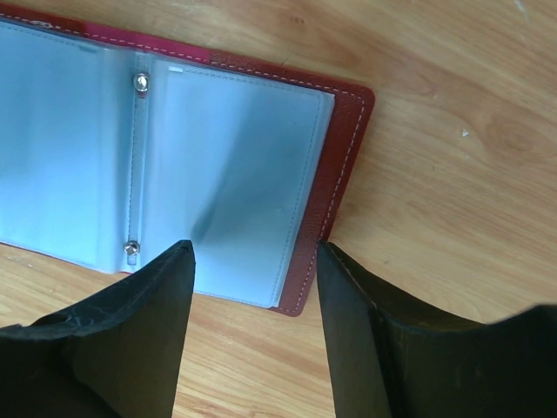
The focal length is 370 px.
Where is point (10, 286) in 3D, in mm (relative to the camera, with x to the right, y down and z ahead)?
(-137, 40, 182)

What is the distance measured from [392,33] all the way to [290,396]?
0.182 m

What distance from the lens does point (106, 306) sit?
8.1 centimetres

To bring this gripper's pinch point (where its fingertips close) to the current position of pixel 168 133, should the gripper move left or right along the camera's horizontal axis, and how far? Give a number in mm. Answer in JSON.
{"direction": "left", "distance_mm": 25}

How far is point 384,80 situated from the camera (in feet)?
0.423

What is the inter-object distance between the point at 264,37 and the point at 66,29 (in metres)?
0.068

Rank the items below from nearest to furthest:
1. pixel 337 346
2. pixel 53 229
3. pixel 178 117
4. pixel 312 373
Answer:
pixel 337 346 → pixel 178 117 → pixel 53 229 → pixel 312 373

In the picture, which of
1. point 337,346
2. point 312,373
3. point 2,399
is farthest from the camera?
point 312,373

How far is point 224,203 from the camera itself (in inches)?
5.78

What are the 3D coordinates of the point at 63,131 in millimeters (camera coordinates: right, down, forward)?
(-80, -29, 134)

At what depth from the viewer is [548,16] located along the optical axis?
119 mm

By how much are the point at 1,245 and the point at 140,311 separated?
0.137 metres

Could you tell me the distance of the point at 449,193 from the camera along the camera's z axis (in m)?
0.146

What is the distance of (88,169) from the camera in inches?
5.51

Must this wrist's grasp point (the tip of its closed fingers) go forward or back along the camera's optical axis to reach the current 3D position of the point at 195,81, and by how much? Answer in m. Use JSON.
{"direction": "back", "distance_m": 0.022}

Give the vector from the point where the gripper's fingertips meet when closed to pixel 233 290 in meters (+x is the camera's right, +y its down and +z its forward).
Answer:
(-0.005, 0.019, 0.019)

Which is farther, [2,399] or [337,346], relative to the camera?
[337,346]

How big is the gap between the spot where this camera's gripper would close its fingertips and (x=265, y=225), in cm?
1.5

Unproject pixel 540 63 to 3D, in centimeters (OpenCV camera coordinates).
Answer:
(8.4, -4.7, 12.4)

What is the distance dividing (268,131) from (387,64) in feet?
0.149

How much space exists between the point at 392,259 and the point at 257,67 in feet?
0.312

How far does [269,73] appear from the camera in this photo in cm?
12.6

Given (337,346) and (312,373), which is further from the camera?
(312,373)

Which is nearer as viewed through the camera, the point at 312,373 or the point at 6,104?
the point at 6,104

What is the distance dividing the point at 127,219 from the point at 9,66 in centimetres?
6.9

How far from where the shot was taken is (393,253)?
0.160 meters

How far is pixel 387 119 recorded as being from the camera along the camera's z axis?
135 mm
